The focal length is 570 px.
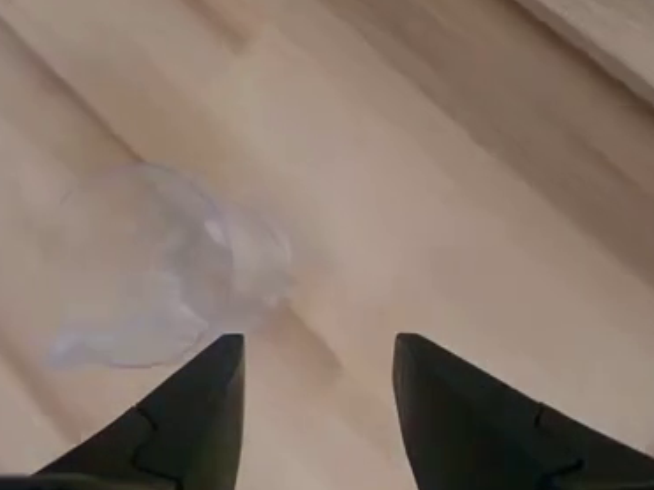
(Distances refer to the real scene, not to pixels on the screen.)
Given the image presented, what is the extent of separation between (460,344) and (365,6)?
0.158 metres

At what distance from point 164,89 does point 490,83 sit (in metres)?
0.157

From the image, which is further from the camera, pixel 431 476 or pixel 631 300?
pixel 631 300

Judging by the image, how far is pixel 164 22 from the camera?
0.948 feet

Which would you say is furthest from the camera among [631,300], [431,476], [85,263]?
[85,263]

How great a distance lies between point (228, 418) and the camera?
8.1 cm

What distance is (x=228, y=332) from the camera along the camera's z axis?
0.276 m

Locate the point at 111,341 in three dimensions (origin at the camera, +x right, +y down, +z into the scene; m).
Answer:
(-0.113, 0.050, 0.290)

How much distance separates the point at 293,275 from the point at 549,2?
159 millimetres

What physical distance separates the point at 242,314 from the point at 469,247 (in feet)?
0.357

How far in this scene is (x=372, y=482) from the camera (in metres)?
0.258

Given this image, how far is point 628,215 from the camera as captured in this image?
24.0 centimetres

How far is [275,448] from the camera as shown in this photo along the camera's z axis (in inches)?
10.55

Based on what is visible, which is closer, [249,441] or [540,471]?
[540,471]

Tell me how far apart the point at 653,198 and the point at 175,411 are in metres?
0.226

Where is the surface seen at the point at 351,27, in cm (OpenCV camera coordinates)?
(1.1, -10.0, 26.7)

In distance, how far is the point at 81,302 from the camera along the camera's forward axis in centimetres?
29.5

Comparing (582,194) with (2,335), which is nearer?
(582,194)

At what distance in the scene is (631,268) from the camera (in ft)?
0.784

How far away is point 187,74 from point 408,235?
13.6cm

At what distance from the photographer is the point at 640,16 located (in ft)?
0.791

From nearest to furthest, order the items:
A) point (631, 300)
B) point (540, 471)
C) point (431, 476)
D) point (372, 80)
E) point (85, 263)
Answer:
1. point (540, 471)
2. point (431, 476)
3. point (631, 300)
4. point (372, 80)
5. point (85, 263)

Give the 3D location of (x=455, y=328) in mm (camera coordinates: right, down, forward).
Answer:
(55, 36, 253)
